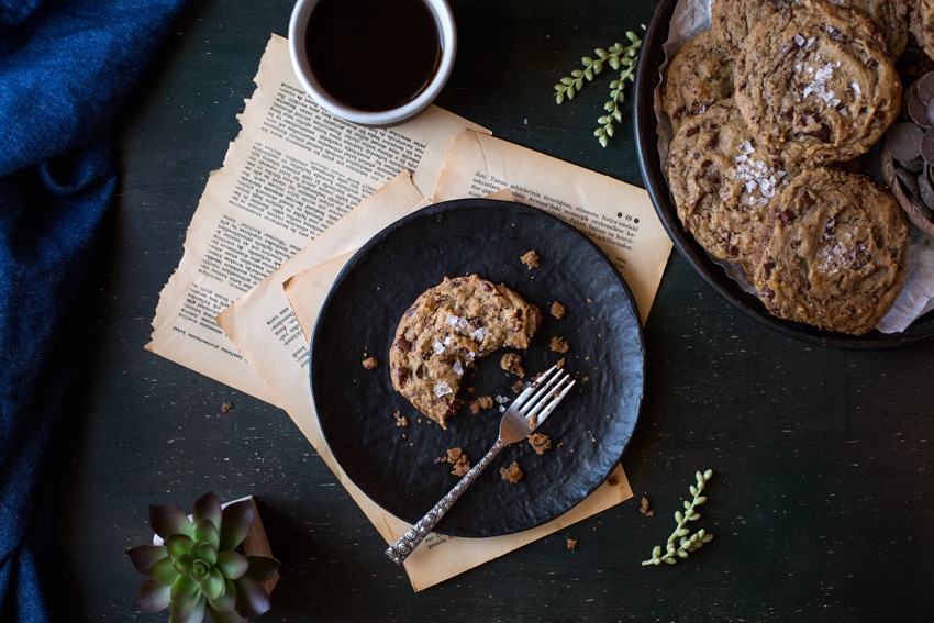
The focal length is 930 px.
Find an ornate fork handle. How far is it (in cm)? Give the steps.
Position in the image: (440, 509)
Edge pixels: (392, 560), (503, 442)
Span in pixels = sqrt((503 - 392)^2 + (560 - 442)^2) = 162 px
Physical span ≈ 9.5 cm
Distance = focal length * physical span / span in pixels = 930 * 9.5 / 162 = 54.5 cm
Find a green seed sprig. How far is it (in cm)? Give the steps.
Position in the image: (616, 86)
Edge pixels: (593, 134), (643, 25)
Span in pixels = sqrt((643 - 593)^2 + (134 - 25)^2) = 120 px
Physical span ≈ 7.2 cm
Distance = focal length * physical span / span in pixels = 930 * 7.2 / 120 = 55.8 cm
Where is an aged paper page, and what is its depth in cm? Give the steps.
Position in the image: (278, 207)
Edge pixels: (156, 352), (433, 108)
Span in pixels = sqrt((433 - 156)^2 + (352 - 108)^2) = 369 px
Physical span ≈ 22.7 cm
Distance = focal length * physical span / span in pixels = 930 * 22.7 / 369 = 57.2 cm
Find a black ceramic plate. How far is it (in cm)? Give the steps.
Position in the image: (423, 443)
Edge pixels: (321, 423), (634, 308)
Span in pixels = sqrt((634 - 321)^2 + (423 - 308)^2) = 333 px
Physical span ≈ 20.0 cm
Distance = focal length * physical span / span in pixels = 930 * 20.0 / 333 = 55.9 cm
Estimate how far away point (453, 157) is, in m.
0.563
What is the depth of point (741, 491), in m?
0.568
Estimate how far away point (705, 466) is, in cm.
56.8
